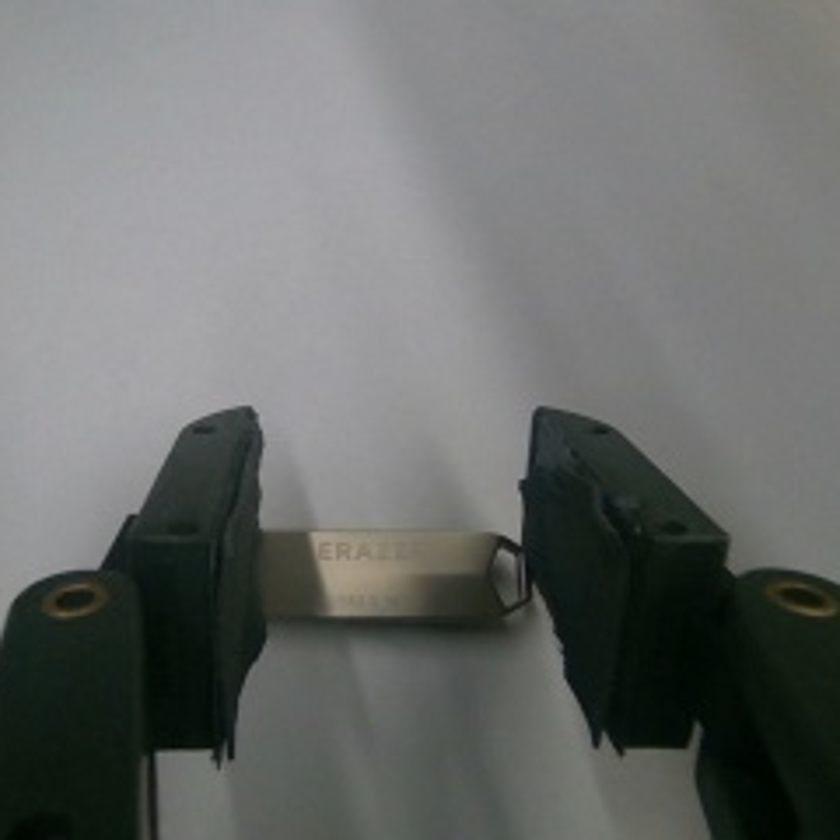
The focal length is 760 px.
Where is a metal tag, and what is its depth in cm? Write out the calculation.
Location: (351, 575)
Edge pixels: (395, 533), (395, 621)
Size in pixels = 621 - 533 = 88 px
Actual size ≈ 1.1 cm
Depth = focal length × actual size / size in pixels = 760 × 1.1 / 88 = 9.5 cm
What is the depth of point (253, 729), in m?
0.100
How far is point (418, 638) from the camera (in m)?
0.100
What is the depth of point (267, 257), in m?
0.141
